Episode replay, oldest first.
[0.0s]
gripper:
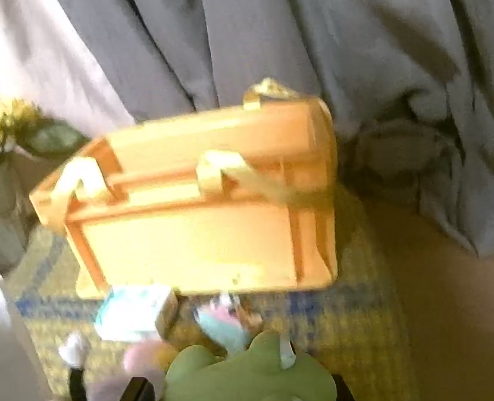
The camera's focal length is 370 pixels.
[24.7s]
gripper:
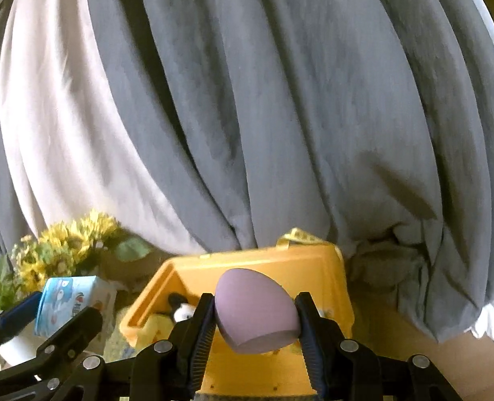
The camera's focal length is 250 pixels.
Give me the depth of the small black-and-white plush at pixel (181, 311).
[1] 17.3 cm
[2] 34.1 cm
[2] 34.1 cm
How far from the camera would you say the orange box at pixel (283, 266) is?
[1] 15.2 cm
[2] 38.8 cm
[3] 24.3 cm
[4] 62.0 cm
[2] 38.8 cm
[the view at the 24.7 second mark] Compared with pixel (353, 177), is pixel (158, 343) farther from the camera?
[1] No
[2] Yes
[1] No
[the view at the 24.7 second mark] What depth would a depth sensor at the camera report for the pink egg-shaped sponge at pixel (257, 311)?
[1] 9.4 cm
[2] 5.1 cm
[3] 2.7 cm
[1] 9.4 cm
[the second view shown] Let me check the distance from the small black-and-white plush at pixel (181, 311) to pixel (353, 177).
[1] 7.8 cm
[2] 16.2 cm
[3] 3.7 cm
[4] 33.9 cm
[4] 33.9 cm
